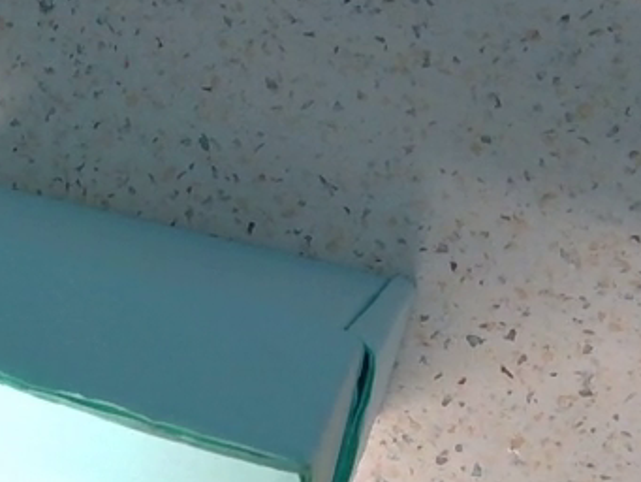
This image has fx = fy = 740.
The estimated depth of the box near (64, 309) from the camera is 0.112 metres.
Relative to the camera, pixel (583, 206) sits at a depth of 0.197 metres.
The scene depth at pixel (632, 255) is 0.194 metres.
The depth of pixel (491, 371) is 0.202 metres.
The z-distance from the camera to pixel (403, 358) is 0.207 metres.
